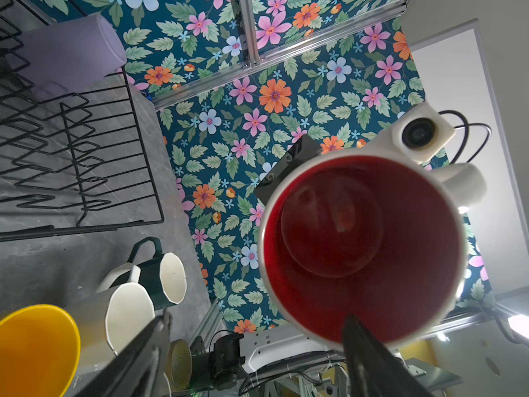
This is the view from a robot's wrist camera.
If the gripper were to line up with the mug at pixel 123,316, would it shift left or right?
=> left
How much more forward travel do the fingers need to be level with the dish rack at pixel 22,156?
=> 8.8 inches
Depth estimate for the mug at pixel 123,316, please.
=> 12.0 inches
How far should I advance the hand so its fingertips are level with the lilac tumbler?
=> 11.6 inches
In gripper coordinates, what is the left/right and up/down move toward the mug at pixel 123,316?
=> 7.1 inches to the left and 7.1 inches down
